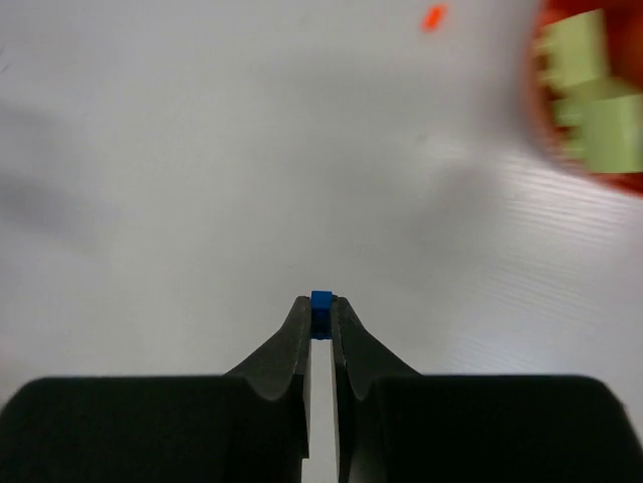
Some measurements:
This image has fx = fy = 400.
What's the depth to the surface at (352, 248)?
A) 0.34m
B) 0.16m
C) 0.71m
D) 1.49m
A) 0.34m
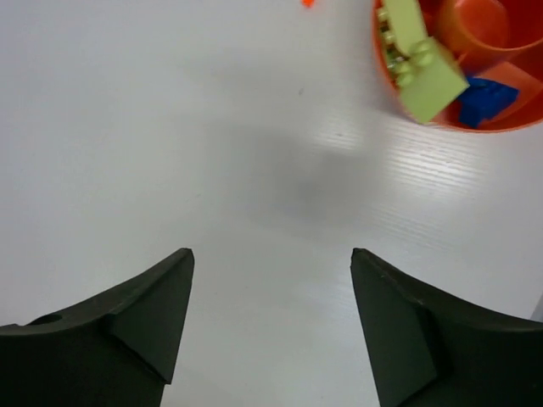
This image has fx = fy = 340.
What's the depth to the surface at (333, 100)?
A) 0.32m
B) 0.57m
A) 0.32m
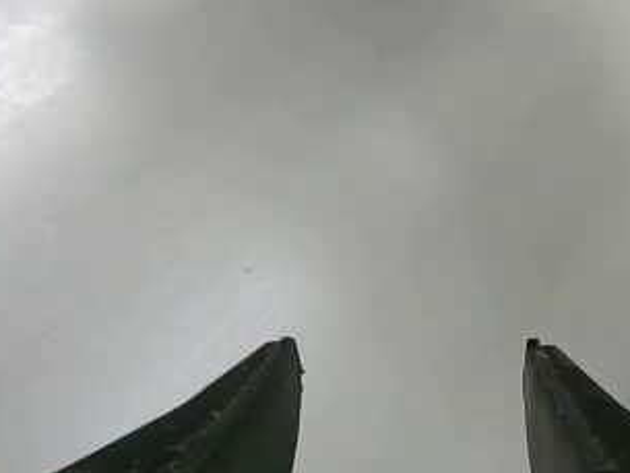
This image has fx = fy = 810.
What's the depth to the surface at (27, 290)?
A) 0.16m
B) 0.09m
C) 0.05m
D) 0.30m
D) 0.30m
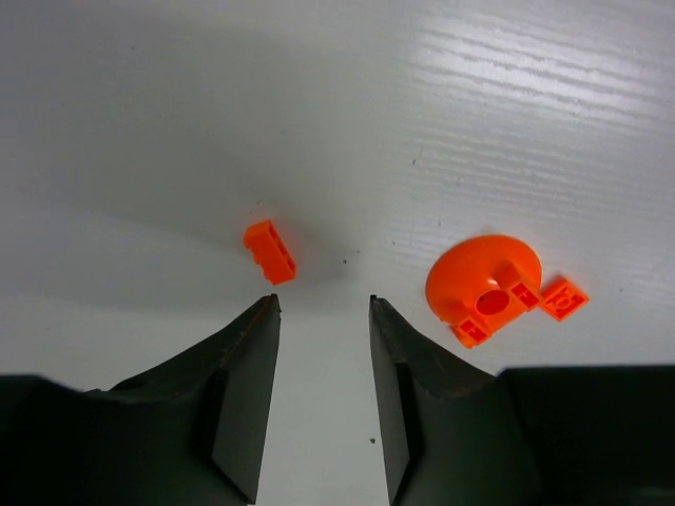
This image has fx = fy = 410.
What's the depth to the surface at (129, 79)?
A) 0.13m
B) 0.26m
A) 0.13m
